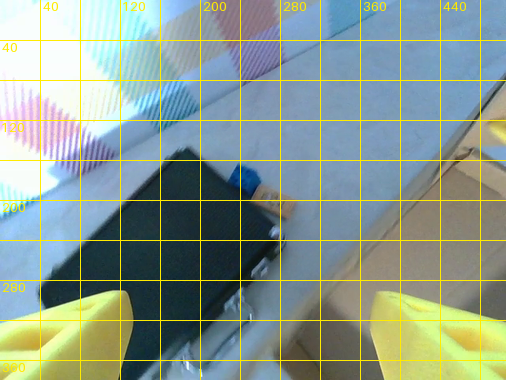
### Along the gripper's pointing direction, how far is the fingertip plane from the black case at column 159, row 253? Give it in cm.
~25.7 centimeters.

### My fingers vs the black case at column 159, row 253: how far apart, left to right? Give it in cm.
Left 11.6 centimeters.

